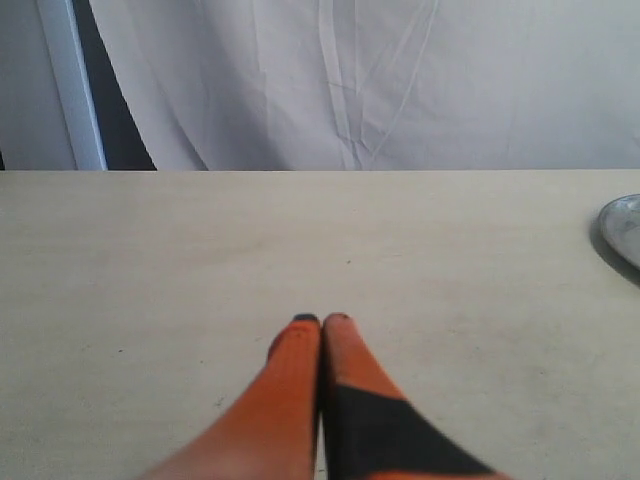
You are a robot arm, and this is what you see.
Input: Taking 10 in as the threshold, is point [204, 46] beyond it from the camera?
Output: yes
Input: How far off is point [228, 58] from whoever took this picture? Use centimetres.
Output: 73.9 cm
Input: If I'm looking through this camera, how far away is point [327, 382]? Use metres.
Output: 0.096 m
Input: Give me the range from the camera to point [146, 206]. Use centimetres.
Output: 59.1 cm
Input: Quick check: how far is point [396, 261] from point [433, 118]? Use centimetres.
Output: 38.2 cm
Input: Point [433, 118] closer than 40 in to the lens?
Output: yes
